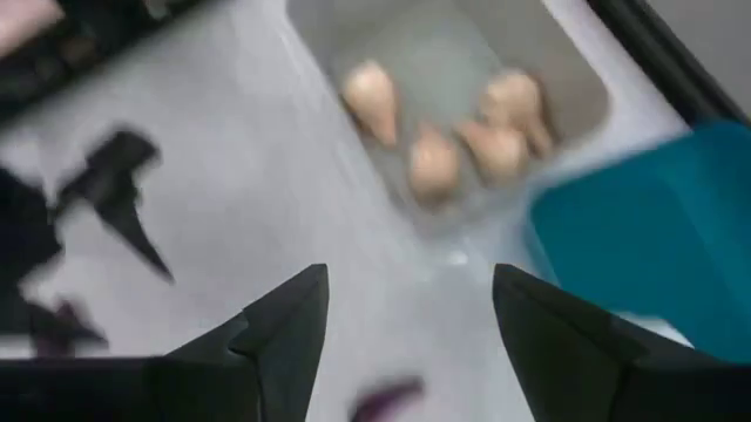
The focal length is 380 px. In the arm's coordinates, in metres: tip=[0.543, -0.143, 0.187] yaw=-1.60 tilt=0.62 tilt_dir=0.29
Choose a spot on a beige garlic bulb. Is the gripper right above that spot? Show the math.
Beige garlic bulb: at (369, 92)
Spot straight below the gripper: (443, 291)
Gap right in the image ≈ -0.047 m
Gap up in the image ≈ 0.142 m
Image right, in the arm's axes = (cos(yaw), sin(yaw)) = (cos(-1.60), sin(-1.60)) = (-0.029, -1.000)
Image up, in the arm's axes = (-sin(yaw), cos(yaw)) = (1.000, -0.029)
Move = gap right × image right + gap up × image up = -0.047 × (-0.029, -1.000) + 0.142 × (1.000, -0.029) = (0.143, 0.043) m
New position = tip + move = (0.543, -0.143) + (0.143, 0.043) = (0.686, -0.100) m
Length of the move = √(0.143² + 0.043²) = 0.149 m
Lined up (within 0.02 m)? 0.149 ≥ 0.02, so no
